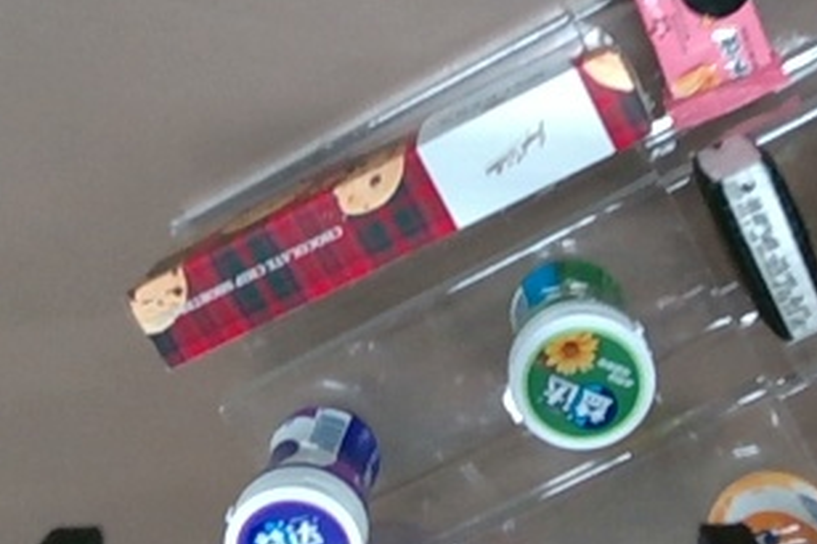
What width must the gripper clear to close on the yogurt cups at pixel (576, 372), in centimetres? Around 5.2 centimetres
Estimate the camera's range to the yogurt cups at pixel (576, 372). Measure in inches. Around 15.0 inches
